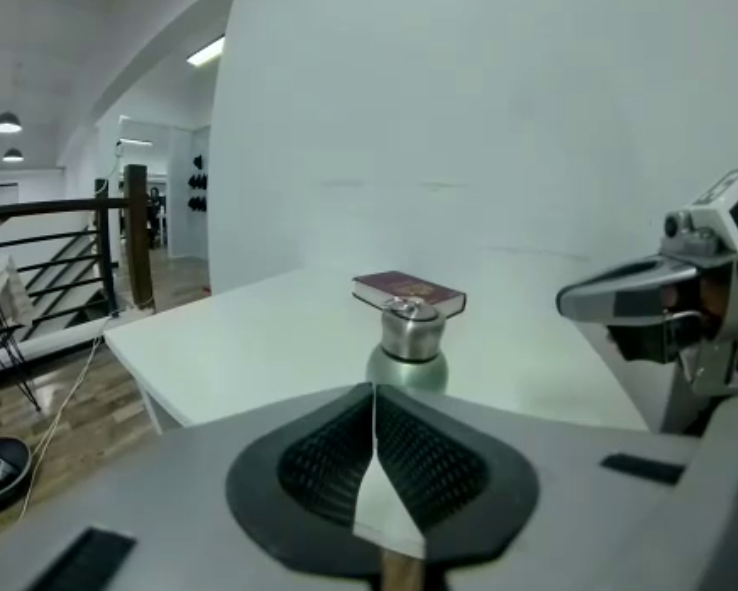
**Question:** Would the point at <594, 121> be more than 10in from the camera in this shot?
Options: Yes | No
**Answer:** Yes

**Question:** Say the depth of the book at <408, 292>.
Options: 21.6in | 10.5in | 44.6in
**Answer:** 21.6in

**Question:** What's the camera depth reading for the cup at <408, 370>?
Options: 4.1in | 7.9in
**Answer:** 7.9in

